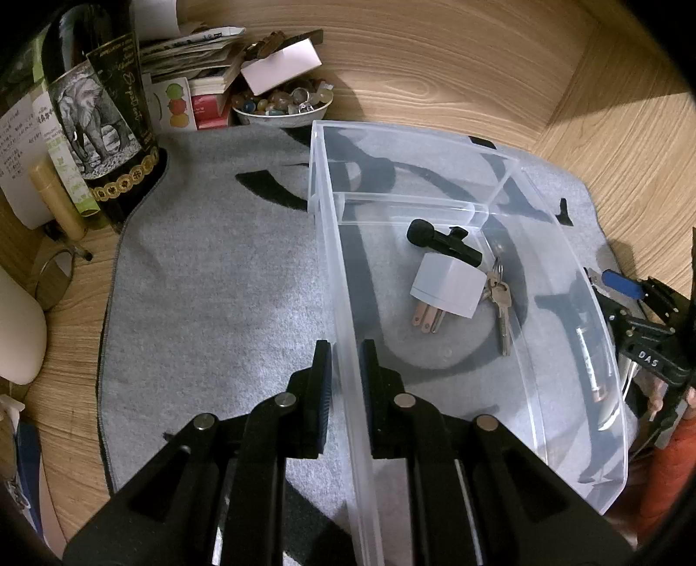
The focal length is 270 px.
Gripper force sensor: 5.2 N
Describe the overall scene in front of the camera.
A black two-fingered gripper straddles the wall of a clear plastic bin on a gray cloth with black markings. Inside the bin are a small black object, a white plug and some keys. Around it on a wood-grain surface are a dark bottle with an elephant label, a stack of papers and a bowl of small items, with part of another black device at the right.
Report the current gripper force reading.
5.2 N
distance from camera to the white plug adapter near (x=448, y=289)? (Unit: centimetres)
about 13.5 centimetres
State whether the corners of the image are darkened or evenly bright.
Darkened, nearly black.
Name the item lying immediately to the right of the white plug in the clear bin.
A set of keys.
